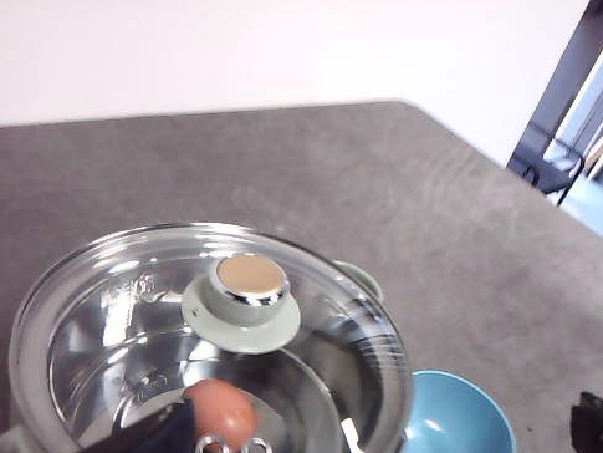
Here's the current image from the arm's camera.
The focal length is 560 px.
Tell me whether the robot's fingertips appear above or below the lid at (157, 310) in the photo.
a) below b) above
a
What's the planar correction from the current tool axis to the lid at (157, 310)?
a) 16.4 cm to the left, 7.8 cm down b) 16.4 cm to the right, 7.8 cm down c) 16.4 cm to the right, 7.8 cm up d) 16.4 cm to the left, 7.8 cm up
a
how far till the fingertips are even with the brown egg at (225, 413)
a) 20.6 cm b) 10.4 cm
a
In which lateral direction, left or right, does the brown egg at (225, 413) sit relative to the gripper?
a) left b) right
a
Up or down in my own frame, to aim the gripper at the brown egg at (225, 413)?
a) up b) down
b
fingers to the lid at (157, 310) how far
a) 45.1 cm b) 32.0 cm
b
